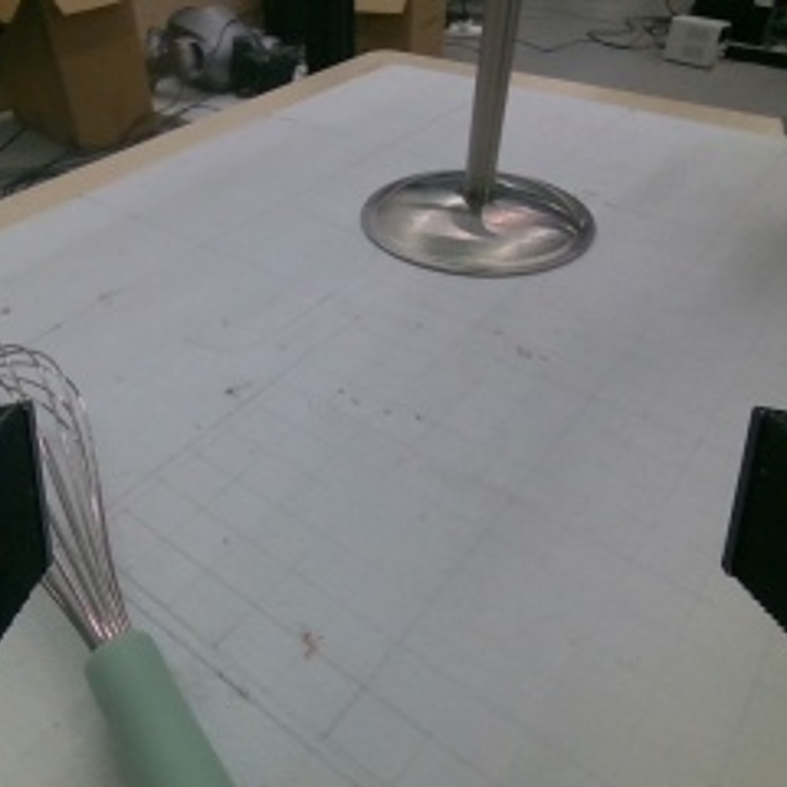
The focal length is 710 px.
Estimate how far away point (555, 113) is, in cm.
63.0
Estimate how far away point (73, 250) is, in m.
0.46
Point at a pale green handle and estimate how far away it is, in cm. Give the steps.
Position in the image: (168, 749)
Edges: (115, 743), (184, 705)
Size in pixels = sqrt((184 - 115)**2 + (743 - 705)**2) = 79 px
Actual size ~ 2.1 cm
Distance = focal length * actual size / size in pixels = 710 * 2.1 / 79 = 18.9 cm
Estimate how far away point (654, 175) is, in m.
0.52
